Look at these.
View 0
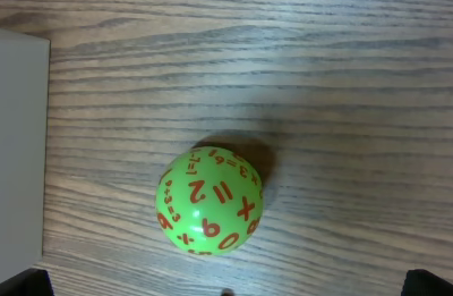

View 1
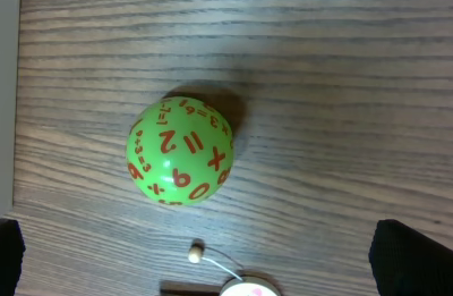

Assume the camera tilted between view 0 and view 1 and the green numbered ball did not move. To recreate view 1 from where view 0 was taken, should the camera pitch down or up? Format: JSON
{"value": "down"}

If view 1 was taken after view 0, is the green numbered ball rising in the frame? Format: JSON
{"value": "yes"}

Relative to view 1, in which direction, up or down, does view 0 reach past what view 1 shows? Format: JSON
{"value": "up"}

